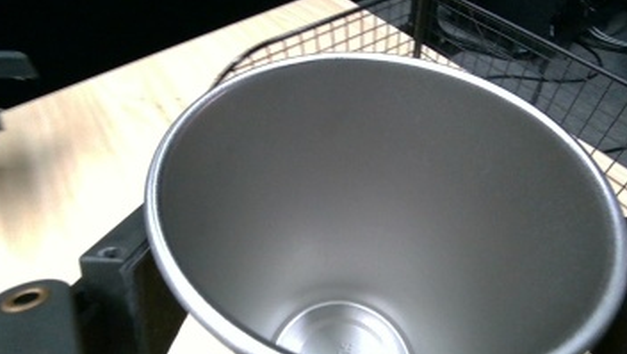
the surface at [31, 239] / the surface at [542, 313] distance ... 42.7 cm
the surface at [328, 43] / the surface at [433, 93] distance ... 47.4 cm
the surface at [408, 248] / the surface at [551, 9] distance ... 165.4 cm
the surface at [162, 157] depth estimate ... 7.3 cm
